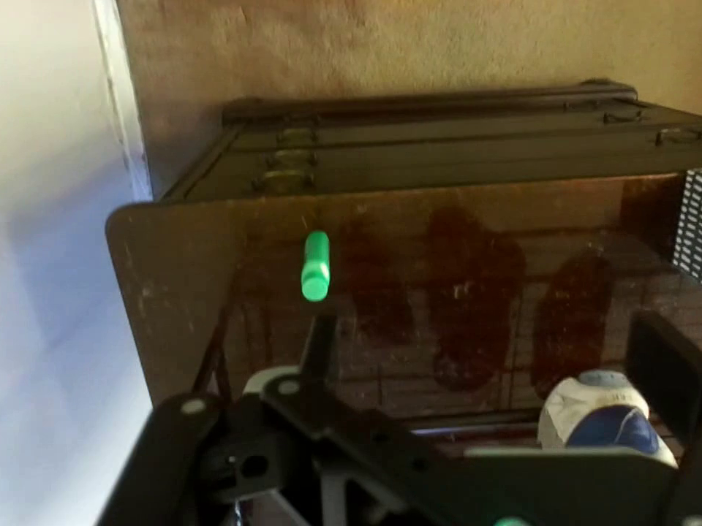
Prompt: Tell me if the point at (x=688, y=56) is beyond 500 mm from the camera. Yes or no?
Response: Yes

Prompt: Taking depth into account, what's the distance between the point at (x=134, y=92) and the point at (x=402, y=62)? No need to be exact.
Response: 62 cm

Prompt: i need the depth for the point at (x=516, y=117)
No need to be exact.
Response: 106 cm

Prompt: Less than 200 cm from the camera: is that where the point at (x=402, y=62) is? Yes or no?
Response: Yes

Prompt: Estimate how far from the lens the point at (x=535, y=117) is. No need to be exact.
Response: 103 cm

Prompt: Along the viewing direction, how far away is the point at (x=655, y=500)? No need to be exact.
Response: 8 cm

